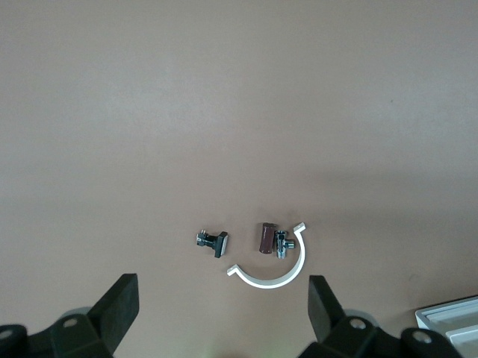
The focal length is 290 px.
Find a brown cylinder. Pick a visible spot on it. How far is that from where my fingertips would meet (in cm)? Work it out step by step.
Where the fingertips would meet: pixel (223, 291), depth ~ 16.4 cm
Brown cylinder: pixel (267, 227), depth ~ 60.6 cm
Ahead = object depth - fingertip depth = 60.6 - 16.4 = 44.2 cm
Right of the fingertips ~ 6.5 cm
Down from the fingertips ~ 3.3 cm
Straight-line distance = sqrt(ahead**2 + right**2 + down**2) = sqrt(44.2**2 + 6.5**2 + 3.3**2) = 44.8 cm
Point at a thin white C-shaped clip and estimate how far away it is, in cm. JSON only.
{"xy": [278, 283], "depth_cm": 63.4}
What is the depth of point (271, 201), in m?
0.62
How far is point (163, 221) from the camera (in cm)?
64.1
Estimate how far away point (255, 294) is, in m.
0.66
